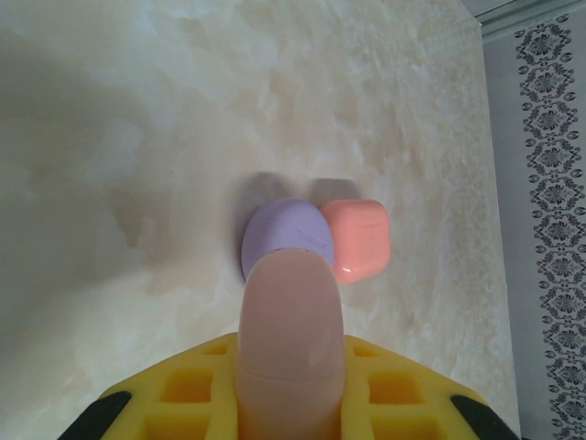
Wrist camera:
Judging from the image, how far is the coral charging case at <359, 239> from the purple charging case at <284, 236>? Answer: 58 mm
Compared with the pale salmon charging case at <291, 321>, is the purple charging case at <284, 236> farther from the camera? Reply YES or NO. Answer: YES
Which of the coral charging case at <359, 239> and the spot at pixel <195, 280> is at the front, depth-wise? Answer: the spot at pixel <195, 280>
